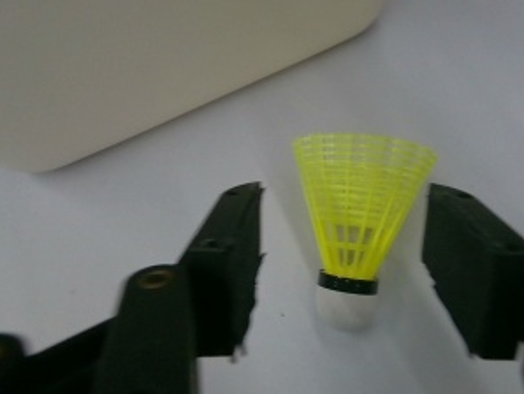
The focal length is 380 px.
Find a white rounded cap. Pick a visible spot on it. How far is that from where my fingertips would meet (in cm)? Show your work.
Where the fingertips would meet: pixel (335, 205), depth ≈ 11.2 cm
White rounded cap: pixel (345, 310), depth ≈ 16.5 cm
Ahead = object depth - fingertip depth = 16.5 - 11.2 = 5.3 cm
Right of the fingertips ≈ 0.9 cm
Down from the fingertips ≈ 4.9 cm
Total distance = sqrt(ahead^2 + right^2 + down^2) = sqrt(5.3^2 + 0.9^2 + 4.9^2) = 7.3 cm
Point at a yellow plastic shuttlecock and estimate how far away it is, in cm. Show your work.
Location: (364, 169)
Edges: (364, 134), (364, 326)
Span in the image = 326 - 134 = 192 px
Physical span ≈ 8.5 cm
Depth = focal length * physical span / span in the image = 380 * 8.5 / 192 = 16.8 cm
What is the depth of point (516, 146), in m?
0.21
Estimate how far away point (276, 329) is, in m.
0.18
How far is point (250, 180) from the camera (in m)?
0.21
